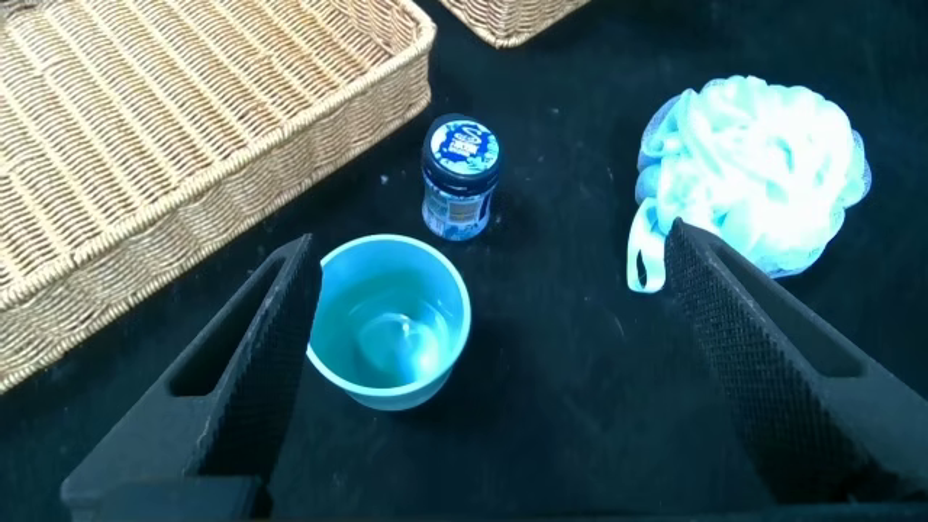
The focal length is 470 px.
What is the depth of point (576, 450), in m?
0.28
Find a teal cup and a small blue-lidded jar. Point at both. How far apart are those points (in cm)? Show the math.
Teal cup: pixel (392, 324), depth ≈ 30.2 cm
Small blue-lidded jar: pixel (461, 145), depth ≈ 27.7 cm
Offset in the image plane ≈ 11.8 cm
Depth offset = 30.2 − 27.7 = 2.5 cm
Total distance = √(offset in the image plane² + depth offset²) = √(11.8² + 2.5²) = 12.1 cm
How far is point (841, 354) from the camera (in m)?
0.08
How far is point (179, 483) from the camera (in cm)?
5.9
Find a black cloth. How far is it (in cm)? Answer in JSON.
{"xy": [574, 425], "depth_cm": 29.0}
